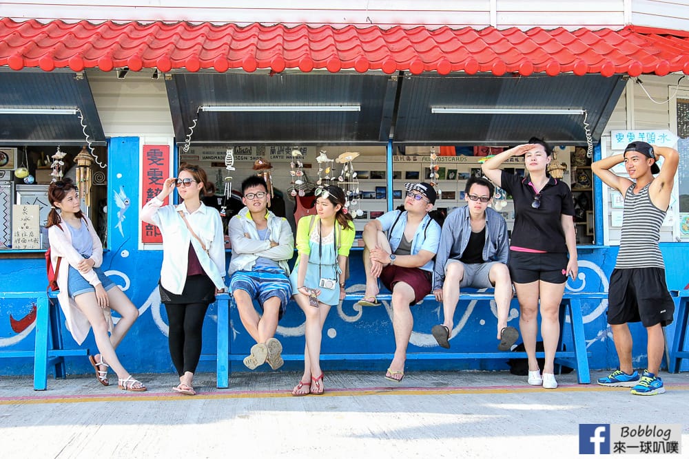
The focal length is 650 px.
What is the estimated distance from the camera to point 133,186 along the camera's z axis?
600cm

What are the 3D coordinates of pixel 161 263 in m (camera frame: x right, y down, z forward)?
(-1.67, 0.31, 5.95)

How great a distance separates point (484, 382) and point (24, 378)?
405cm

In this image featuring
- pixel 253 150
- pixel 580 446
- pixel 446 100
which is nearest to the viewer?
pixel 580 446

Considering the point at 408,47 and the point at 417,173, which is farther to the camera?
the point at 417,173

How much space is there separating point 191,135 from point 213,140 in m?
0.21

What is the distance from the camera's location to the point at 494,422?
3.96 meters

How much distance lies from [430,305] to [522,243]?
1.35 meters

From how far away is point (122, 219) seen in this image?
597cm

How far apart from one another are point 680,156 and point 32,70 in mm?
6057

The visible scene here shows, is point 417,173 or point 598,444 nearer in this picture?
point 598,444

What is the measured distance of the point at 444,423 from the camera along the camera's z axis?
3.94 meters

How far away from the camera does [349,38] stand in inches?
232

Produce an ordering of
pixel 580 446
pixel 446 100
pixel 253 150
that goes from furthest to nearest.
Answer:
1. pixel 253 150
2. pixel 446 100
3. pixel 580 446

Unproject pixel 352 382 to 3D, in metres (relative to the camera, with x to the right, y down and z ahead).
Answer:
(0.07, 1.26, 5.37)

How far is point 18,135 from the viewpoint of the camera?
6008 mm

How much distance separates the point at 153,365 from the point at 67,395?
112 cm

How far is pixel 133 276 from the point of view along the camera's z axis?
19.5 feet

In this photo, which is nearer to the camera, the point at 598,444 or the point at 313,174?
the point at 598,444

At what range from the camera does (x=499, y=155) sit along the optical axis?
5.23 m

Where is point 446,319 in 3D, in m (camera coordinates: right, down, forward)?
(0.80, 0.70, 5.09)

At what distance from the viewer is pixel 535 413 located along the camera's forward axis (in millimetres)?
4195

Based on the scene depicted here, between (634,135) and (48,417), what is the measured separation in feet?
18.4
